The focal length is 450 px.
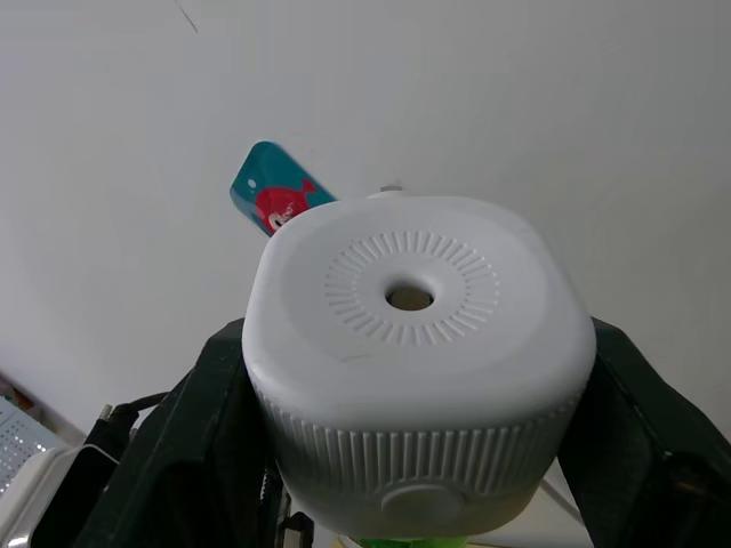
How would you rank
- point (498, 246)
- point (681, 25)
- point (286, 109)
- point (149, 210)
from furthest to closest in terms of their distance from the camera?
1. point (149, 210)
2. point (286, 109)
3. point (681, 25)
4. point (498, 246)

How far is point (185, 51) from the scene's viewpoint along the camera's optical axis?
1.072 ft

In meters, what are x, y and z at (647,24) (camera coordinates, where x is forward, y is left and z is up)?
(0.218, -0.139, 0.124)

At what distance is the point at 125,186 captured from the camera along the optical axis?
45.6cm

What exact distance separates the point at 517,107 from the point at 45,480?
0.933ft

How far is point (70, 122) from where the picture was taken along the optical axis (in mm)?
427

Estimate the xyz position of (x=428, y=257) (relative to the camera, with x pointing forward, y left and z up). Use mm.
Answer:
(82, -11, 3)

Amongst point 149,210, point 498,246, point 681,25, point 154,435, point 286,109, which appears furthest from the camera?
point 149,210

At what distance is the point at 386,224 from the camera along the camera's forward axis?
8.7cm

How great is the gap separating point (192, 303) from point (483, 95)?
0.410m

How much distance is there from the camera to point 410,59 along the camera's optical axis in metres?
0.272

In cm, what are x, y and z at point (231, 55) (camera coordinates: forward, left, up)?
(31.6, 9.7, 15.7)

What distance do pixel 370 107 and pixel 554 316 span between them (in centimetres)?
26.3

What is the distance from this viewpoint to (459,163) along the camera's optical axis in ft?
0.989

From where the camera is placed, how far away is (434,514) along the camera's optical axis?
0.072m

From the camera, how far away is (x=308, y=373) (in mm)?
62

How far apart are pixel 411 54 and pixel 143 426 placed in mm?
266

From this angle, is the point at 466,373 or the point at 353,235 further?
the point at 353,235

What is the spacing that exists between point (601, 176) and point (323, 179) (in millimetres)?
193

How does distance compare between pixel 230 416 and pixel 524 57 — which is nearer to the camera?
pixel 230 416

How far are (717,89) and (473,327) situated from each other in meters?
0.246

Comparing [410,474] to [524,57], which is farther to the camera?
[524,57]

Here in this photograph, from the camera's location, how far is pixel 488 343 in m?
0.066
